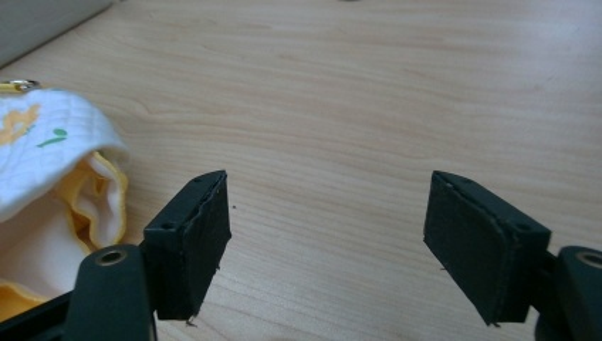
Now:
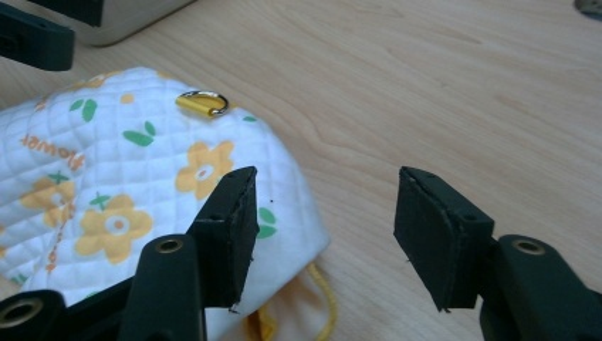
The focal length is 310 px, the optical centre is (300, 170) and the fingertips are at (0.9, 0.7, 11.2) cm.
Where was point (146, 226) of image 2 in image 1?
out of view
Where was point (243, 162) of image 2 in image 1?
[47, 113]
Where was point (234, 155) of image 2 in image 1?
[41, 110]
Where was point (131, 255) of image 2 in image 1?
out of view
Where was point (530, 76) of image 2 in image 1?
[302, 39]
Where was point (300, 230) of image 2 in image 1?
[86, 136]
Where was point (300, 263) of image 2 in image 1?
[83, 150]
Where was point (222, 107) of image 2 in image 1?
[29, 84]
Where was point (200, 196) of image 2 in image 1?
[12, 143]
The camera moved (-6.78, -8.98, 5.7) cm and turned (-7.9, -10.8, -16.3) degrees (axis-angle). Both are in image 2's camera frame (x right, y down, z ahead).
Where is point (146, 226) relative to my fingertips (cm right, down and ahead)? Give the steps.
In image 1: out of view, so can't triangulate
Depth ≈ 13.3 cm
Right of the camera = (x - centre x) * depth / focal length = (146 - 300) * 13.3 / 310 = -6.6 cm
Down from the camera = (y - centre y) * depth / focal length = (226 - 170) * 13.3 / 310 = 2.4 cm
Offset = (right, down, depth) - fingertips = (-6.6, 2.4, 13.3) - (0.9, 0.7, 11.2) = (-7.5, 1.7, 2.1) cm
Between the fingers? no
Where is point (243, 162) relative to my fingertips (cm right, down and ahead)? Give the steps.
In image 1: (47, 113)
Lens distortion: small
Corrected for the turn = (47, 113) rotated by (7.9, 10.8, 16.3) degrees = (151, 20)
Disparity in y = 20 - 162 = -142 px
Pixels from centre = 20 - 170 = -150 px
Depth = (focal length * move down - pixels from centre * move ahead) / disparity = (310 * (-8.98) - (-150) * 5.7) / (-142) = (-2783.8 - (-855)) / (-142) = -1928.8 / (-142) = 13.6 cm
Right of the camera = (x - centre x) * depth / focal length = (243 - 300) * 13.6 / 310 = -2.5 cm
Down from the camera = (y - centre y) * depth / focal length = (162 - 170) * 13.6 / 310 = -0.4 cm
Offset = (right, down, depth) - fingertips = (-2.5, -0.4, 13.6) - (0.9, 0.7, 11.2) = (-3.4, -1.1, 2.4) cm
Between the fingers? no
